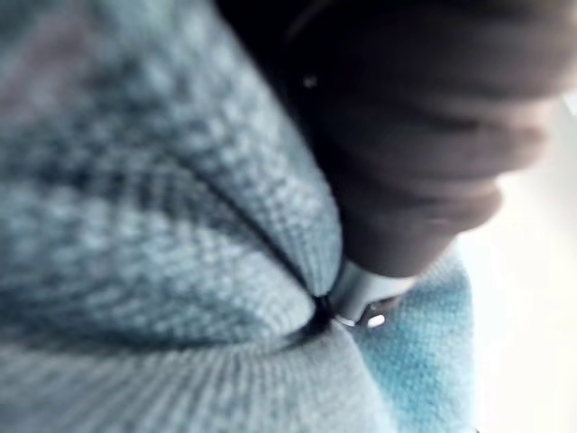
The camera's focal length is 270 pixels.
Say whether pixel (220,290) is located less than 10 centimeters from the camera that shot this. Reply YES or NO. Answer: YES
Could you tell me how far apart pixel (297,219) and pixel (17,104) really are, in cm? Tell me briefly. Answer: 5.5 centimeters
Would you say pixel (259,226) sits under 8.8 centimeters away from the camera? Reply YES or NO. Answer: YES
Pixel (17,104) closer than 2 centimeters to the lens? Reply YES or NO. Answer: NO
